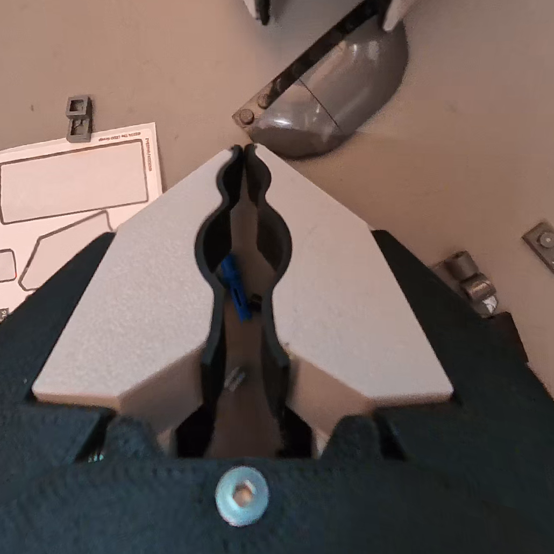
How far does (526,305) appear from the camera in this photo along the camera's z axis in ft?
0.50

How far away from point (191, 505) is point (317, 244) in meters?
0.05

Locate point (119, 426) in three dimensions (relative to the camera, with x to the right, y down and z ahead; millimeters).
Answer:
(-22, 19, 62)

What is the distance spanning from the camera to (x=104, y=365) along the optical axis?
0.07 meters

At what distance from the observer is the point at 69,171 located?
15.0 cm

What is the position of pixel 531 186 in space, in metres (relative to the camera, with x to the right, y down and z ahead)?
(0.083, -0.032, 0.146)

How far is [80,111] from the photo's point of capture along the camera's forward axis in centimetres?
14.5

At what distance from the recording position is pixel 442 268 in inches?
5.89

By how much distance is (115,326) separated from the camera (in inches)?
2.94

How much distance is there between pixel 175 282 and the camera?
0.08 meters

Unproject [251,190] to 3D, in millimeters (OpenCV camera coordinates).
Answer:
(-8, -27, 125)

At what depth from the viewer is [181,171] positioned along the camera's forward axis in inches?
5.90

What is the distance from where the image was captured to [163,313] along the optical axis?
0.08 meters
